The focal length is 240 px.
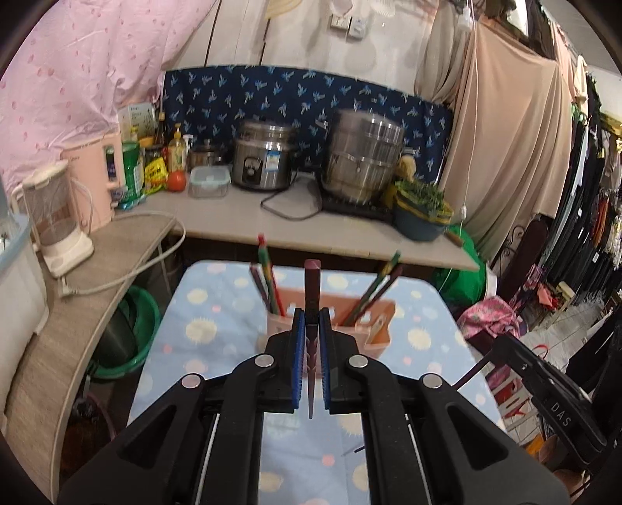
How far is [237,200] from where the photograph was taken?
2.596 ft

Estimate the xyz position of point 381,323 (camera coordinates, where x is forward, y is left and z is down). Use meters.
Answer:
(0.364, -0.112, 0.114)

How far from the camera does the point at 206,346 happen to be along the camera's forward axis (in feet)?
1.226

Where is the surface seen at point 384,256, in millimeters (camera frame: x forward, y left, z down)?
(690, -215, 12)

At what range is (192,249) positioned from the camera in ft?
2.425

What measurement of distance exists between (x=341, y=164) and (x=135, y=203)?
712mm

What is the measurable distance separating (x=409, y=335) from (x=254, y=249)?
48.7cm

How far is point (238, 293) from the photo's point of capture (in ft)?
1.653

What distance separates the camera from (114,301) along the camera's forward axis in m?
0.315

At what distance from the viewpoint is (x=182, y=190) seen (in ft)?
2.546

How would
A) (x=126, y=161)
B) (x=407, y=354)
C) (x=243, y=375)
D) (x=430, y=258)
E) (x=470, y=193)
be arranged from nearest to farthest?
(x=243, y=375) < (x=407, y=354) < (x=126, y=161) < (x=430, y=258) < (x=470, y=193)

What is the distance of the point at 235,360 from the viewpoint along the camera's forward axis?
367mm

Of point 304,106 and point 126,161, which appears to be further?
point 304,106

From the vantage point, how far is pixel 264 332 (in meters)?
0.429

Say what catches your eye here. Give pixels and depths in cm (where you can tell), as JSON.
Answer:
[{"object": "kettle", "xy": [55, 222]}, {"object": "counter", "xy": [233, 218], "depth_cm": 68.9}, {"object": "steel steamer pot", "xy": [366, 159], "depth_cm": 73.1}, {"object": "pink perforated utensil basket", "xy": [373, 311]}, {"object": "dark red chopstick", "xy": [311, 280]}, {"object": "blue dotted table", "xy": [202, 330], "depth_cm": 40.1}]

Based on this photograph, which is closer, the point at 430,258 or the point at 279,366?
the point at 279,366

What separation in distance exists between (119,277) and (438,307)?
763mm

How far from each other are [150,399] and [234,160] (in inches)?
31.96
